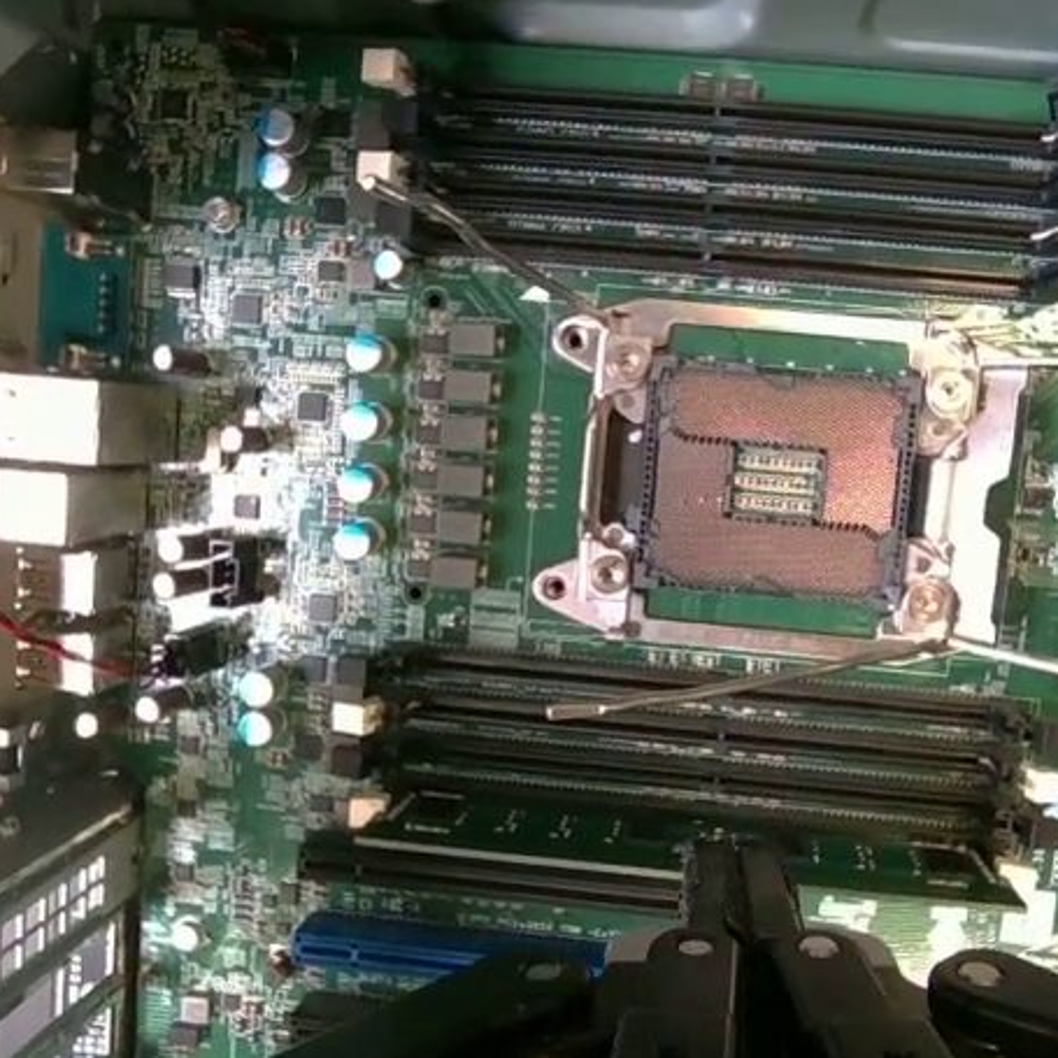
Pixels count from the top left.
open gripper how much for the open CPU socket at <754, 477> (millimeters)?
86 mm
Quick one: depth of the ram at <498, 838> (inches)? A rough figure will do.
7 in
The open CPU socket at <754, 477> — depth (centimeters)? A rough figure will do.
20 cm
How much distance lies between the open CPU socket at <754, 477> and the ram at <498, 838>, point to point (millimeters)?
94 mm
